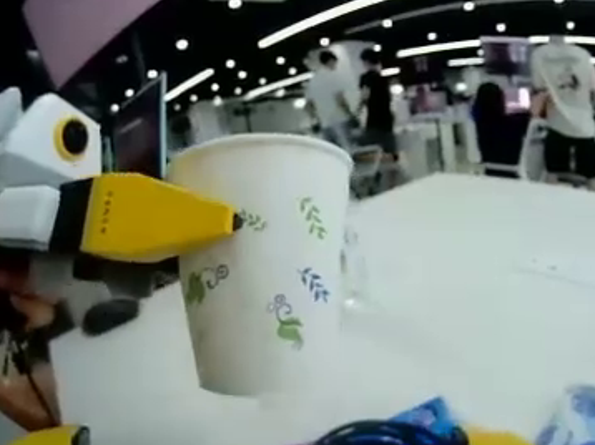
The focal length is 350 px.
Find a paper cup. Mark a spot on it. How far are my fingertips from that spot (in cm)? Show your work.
Where the fingertips would meet: pixel (296, 421), depth ≈ 12.8 cm
Paper cup: pixel (261, 291), depth ≈ 10.9 cm
Forward = object depth - fingertip depth = 10.9 - 12.8 = -1.9 cm
Right of the fingertips ≈ -1.3 cm
Down from the fingertips ≈ -5.1 cm
Distance = √(forward² + right² + down²) = √((-1.9)² + (-1.3)² + (-5.1)²) = 5.6 cm
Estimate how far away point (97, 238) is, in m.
0.100
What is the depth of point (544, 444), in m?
0.170
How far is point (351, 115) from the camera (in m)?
3.230
